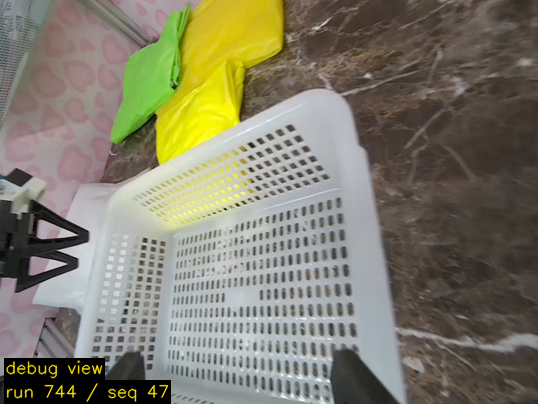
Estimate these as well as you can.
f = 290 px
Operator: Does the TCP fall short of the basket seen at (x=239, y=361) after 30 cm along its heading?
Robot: nope
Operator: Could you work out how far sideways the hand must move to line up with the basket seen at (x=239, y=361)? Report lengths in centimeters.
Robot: 0.6 cm right
